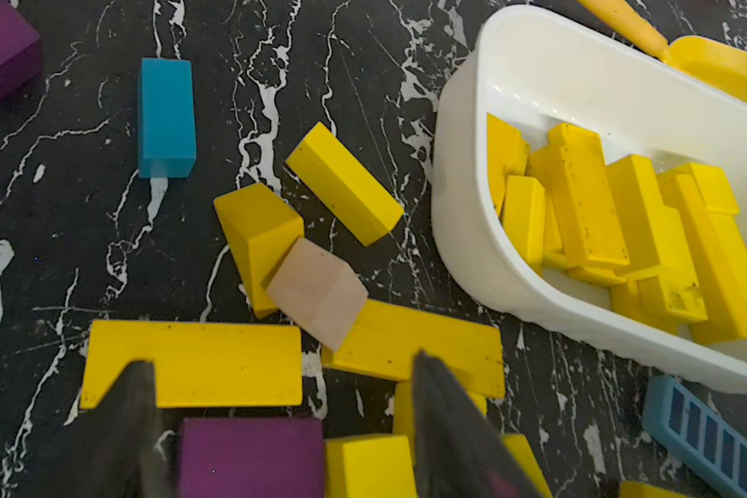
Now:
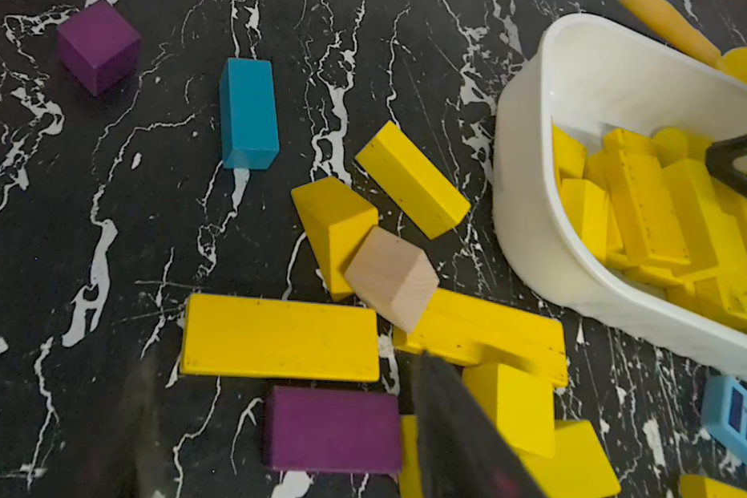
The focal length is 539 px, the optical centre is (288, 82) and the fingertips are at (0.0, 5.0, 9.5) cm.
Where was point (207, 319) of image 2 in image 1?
[112, 347]
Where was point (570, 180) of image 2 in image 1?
[514, 177]
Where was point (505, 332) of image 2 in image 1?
[439, 343]
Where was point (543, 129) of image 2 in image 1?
[478, 126]
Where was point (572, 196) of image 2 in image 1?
[515, 194]
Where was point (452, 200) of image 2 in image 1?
[384, 205]
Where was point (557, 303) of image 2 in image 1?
[496, 309]
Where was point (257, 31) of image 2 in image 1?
[182, 28]
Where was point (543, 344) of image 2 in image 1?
[479, 353]
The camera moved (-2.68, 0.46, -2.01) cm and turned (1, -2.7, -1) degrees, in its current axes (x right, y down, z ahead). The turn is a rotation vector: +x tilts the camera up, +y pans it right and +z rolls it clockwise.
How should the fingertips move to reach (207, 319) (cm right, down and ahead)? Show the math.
In image 1: (112, 347)
Lens distortion: small
With the camera's turn undone = (112, 347) rotated by (-1, 2.7, 1) degrees = (134, 352)
Parallax in x = 134 - 207 = -73 px
Pixels from centre = 134 - 288 = -154 px
Depth = (focal length * move right - pixels from centre * move ahead) / parallax = (539 * (-2.68) - (-154) * (-2.01)) / (-73) = (-1444.52 - 309.54) / (-73) = -1754.06 / (-73) = 24.0 cm
Right of the camera: about -3.6 cm
Down from the camera: about 9.9 cm
From the fingertips = (right, down, depth) - fingertips = (-3.6, 9.9, 24.0) - (0.0, 5.0, 9.5) = (-3.6, 4.9, 14.5) cm
Between the fingers? no
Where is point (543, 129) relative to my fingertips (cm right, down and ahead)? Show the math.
In image 1: (478, 126)
Lens distortion: small
With the camera's turn undone = (478, 126) rotated by (-1, 2.7, 1) degrees = (506, 140)
Parallax in x = 506 - 543 = -37 px
Pixels from centre = 506 - 288 = 218 px
Depth = (focal length * move right - pixels from centre * move ahead) / parallax = (539 * (-2.68) - 218 * (-2.01)) / (-37) = (-1444.52 - (-438.18)) / (-37) = -1006.34 / (-37) = 27.2 cm
Right of the camera: about 12.9 cm
Down from the camera: about 2.2 cm
From the fingertips = (right, down, depth) - fingertips = (12.9, 2.2, 27.2) - (0.0, 5.0, 9.5) = (12.9, -2.8, 17.7) cm
Between the fingers? no
